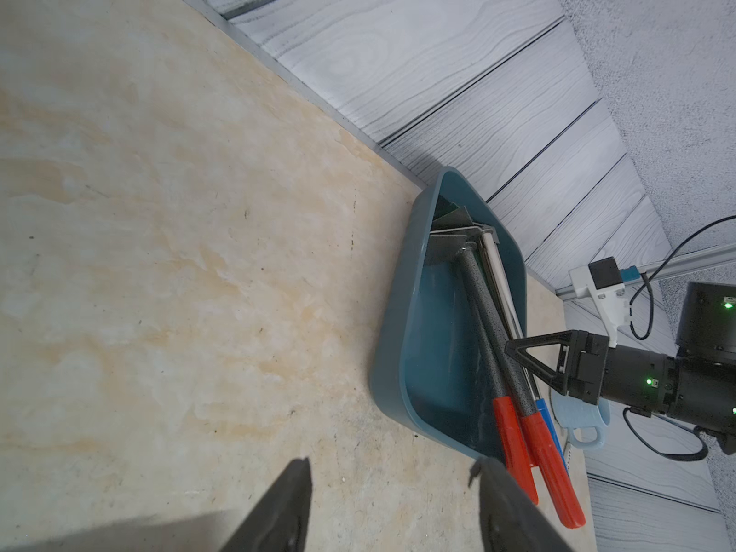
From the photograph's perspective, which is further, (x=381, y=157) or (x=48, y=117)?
(x=381, y=157)

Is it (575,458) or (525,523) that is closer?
(525,523)

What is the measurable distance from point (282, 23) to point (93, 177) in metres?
0.26

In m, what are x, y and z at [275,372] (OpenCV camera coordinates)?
(-0.083, 0.083, 0.281)

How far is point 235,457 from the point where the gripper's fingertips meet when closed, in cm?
20.2

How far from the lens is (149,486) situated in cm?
20.8

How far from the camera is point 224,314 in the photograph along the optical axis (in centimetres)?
26.8

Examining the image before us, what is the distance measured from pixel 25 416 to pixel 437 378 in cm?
37.6

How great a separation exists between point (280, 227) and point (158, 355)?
0.15 meters

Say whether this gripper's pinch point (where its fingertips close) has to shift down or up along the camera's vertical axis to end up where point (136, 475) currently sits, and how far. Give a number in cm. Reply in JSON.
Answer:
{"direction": "down", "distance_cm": 6.7}

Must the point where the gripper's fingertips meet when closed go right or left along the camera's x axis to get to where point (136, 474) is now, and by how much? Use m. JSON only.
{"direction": "left", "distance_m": 0.158}

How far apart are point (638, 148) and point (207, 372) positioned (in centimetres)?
62.5

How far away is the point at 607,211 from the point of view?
0.56 meters

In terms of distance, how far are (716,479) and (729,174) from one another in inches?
19.90

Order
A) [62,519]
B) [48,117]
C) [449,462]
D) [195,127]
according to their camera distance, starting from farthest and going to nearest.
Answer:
1. [449,462]
2. [195,127]
3. [48,117]
4. [62,519]

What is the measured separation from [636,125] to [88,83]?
618mm

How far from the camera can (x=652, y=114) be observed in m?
0.41

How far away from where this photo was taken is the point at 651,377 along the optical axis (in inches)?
10.36

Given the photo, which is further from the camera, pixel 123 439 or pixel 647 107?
pixel 647 107

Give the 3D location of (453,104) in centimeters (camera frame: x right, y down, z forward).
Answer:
(11.9, -21.9, 43.0)

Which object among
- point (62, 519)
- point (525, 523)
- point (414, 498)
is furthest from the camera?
point (414, 498)

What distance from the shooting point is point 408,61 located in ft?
1.29

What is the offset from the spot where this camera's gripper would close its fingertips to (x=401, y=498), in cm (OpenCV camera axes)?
(3.1, 17.3, 23.4)

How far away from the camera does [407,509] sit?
32.7 centimetres

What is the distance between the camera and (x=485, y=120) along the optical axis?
1.459 feet

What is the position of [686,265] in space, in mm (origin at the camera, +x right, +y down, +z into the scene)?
(677, -23, 619)

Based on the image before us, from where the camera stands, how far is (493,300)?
1.340 feet
